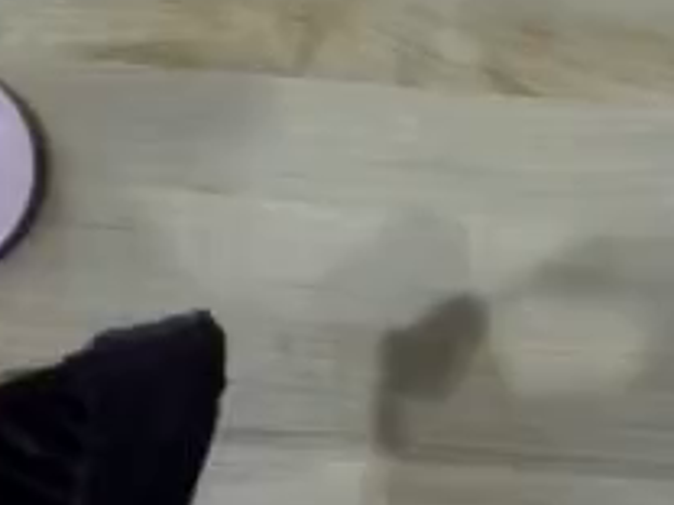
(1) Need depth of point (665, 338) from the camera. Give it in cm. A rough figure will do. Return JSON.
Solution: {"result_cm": 42}
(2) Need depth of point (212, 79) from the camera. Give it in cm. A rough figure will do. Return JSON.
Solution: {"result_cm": 45}
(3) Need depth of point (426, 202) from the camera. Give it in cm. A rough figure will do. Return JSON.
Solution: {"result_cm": 44}
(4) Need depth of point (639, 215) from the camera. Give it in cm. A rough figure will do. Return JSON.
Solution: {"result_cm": 42}
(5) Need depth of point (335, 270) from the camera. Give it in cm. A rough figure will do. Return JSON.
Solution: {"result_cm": 44}
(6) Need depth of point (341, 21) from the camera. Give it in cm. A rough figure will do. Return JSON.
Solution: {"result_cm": 44}
